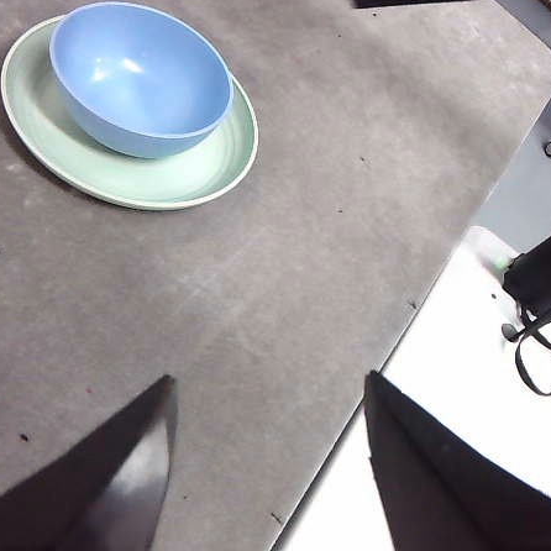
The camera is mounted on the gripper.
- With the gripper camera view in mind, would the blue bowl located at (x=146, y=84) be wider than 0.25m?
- no
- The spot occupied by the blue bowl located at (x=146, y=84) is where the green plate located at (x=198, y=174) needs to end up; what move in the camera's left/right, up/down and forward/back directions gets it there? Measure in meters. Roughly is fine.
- 0.05m to the left, 0.08m up, 0.02m forward
